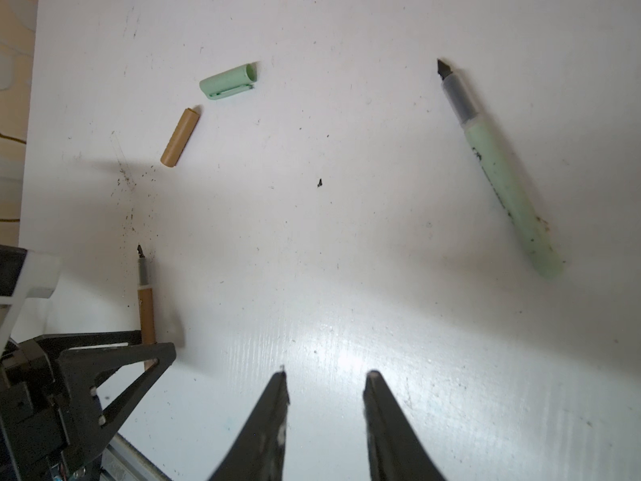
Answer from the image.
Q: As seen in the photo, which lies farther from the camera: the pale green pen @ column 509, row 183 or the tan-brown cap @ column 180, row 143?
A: the tan-brown cap
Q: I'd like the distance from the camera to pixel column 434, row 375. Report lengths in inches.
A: 6.2 in
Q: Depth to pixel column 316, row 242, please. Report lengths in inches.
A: 7.7 in
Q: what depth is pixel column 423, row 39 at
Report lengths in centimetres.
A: 16.0 cm
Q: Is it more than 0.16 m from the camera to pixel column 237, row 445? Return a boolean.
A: false
